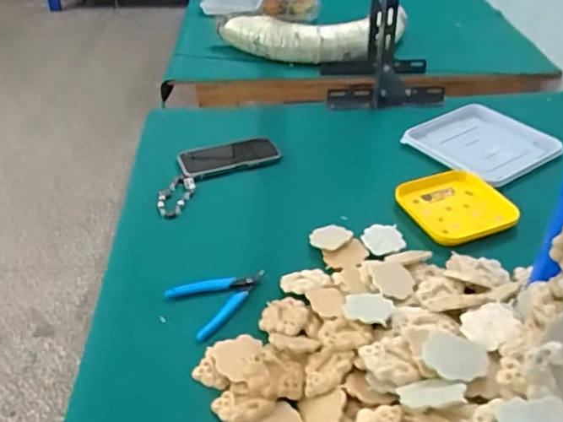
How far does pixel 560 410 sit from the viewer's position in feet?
1.48

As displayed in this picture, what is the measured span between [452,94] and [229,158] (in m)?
0.50

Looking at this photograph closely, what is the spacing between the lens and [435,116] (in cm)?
110.2

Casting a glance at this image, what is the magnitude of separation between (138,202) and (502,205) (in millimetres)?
560

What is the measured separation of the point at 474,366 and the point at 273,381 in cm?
20.3

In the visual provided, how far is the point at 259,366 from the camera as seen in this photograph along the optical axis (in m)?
0.61

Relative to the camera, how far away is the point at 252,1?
1.69 m

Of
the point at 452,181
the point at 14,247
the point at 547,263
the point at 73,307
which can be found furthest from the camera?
the point at 14,247

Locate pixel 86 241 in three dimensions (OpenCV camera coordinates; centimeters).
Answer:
(-65.0, 10.3, 191.1)

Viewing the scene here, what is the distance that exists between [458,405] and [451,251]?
316 mm

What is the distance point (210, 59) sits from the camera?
4.460ft

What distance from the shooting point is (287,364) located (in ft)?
2.00

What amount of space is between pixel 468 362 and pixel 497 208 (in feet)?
1.22

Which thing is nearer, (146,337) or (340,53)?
(146,337)

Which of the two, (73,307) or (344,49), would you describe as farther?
(73,307)

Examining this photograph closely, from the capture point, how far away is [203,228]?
843mm

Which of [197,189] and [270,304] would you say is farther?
[197,189]

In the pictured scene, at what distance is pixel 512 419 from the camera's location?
0.45 metres

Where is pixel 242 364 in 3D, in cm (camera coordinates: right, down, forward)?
(-4.2, 16.5, 61.5)

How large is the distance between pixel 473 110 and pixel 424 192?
29.1 cm

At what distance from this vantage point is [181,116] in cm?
110.7

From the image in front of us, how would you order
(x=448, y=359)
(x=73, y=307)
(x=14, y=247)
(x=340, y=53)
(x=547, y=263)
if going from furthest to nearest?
(x=14, y=247), (x=73, y=307), (x=340, y=53), (x=547, y=263), (x=448, y=359)

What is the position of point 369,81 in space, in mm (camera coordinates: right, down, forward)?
(194, -286, 1251)
